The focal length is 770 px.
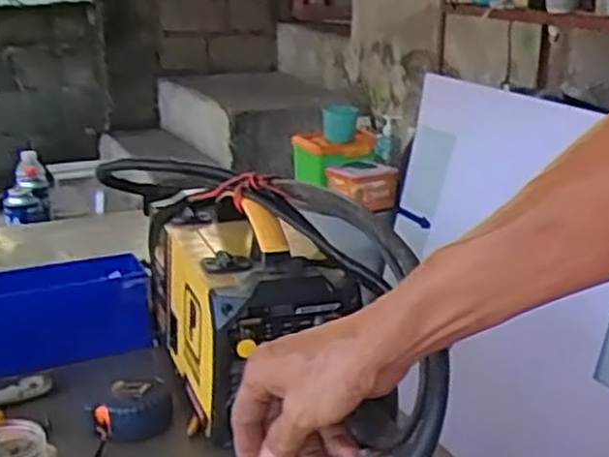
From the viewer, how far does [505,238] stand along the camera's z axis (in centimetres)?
42.9

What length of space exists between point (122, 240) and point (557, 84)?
141.8 centimetres

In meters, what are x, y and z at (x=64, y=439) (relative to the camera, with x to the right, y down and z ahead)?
(-0.245, 0.215, 0.802)

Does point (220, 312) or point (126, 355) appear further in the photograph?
point (126, 355)

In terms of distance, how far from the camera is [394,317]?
450 mm

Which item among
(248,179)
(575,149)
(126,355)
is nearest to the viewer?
(575,149)

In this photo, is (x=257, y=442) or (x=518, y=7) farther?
(x=518, y=7)

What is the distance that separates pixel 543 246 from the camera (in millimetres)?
421

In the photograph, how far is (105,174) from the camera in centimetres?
101.3

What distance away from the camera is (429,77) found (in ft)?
7.173

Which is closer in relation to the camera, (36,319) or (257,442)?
(257,442)

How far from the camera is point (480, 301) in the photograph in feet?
1.445

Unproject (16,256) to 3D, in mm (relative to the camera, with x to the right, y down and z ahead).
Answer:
(-492, 47, 1350)

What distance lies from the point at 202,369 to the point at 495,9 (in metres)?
1.582

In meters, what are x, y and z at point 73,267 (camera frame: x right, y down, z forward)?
(-0.279, 0.047, 0.947)

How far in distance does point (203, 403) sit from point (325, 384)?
13.63 inches

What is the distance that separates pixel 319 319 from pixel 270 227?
0.111 metres

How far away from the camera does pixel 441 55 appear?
2.611 metres

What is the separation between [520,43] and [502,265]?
2.350m

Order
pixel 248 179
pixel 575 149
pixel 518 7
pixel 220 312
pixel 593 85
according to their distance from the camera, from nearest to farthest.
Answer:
1. pixel 575 149
2. pixel 220 312
3. pixel 248 179
4. pixel 518 7
5. pixel 593 85

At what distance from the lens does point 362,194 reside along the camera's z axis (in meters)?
2.444

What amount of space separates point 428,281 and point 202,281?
1.179 ft

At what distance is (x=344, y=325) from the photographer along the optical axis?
46.9cm
